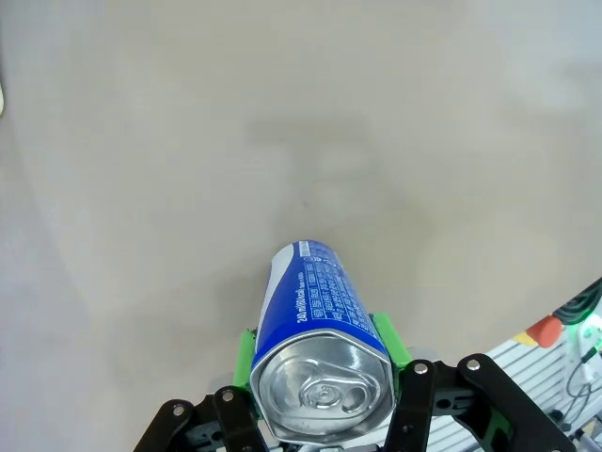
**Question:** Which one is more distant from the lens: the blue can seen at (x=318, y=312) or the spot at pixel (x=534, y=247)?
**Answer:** The spot at pixel (x=534, y=247)

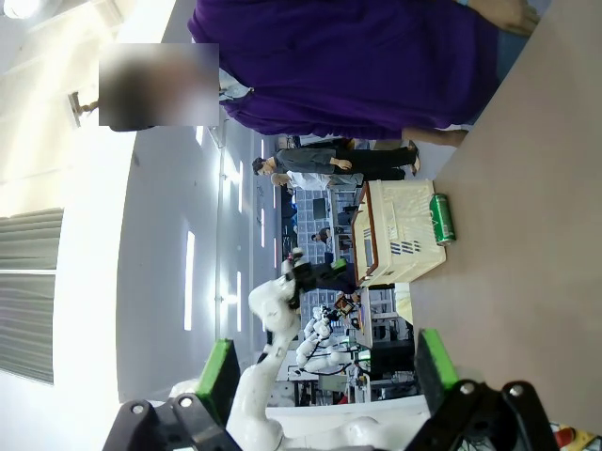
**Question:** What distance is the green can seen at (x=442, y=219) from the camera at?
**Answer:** Around 81.0 cm

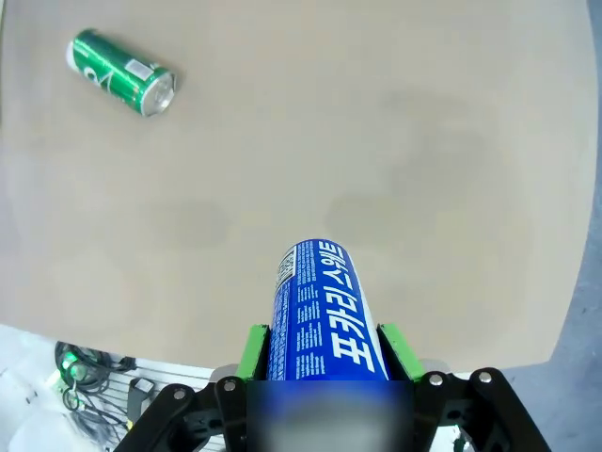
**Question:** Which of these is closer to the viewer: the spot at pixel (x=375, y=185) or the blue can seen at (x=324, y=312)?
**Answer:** The blue can seen at (x=324, y=312)

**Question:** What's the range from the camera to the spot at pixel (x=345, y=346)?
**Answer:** Around 10.9 cm

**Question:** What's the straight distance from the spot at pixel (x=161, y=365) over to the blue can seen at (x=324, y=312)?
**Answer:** Around 59.7 cm

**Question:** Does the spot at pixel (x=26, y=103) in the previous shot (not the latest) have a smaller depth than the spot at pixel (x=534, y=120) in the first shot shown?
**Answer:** No

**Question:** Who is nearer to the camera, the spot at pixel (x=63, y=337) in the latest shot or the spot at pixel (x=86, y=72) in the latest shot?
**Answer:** The spot at pixel (x=86, y=72) in the latest shot

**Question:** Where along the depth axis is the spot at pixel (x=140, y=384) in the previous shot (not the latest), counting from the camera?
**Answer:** Around 201.8 cm

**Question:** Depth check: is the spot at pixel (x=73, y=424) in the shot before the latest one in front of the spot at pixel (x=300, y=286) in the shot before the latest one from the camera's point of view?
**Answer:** No

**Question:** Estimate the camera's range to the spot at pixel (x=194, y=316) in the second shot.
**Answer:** Around 292.5 cm

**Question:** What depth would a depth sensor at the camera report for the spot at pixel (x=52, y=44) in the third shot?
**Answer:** Around 31.3 cm

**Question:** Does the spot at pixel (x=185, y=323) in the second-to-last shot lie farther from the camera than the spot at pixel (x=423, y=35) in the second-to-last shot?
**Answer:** Yes

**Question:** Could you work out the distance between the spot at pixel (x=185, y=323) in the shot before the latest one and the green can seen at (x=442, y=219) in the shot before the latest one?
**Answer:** Around 250.3 cm

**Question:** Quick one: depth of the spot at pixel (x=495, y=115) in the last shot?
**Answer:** Around 28.7 cm

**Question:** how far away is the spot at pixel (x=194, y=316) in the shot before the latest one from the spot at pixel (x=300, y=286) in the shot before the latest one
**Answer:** Around 216.4 cm

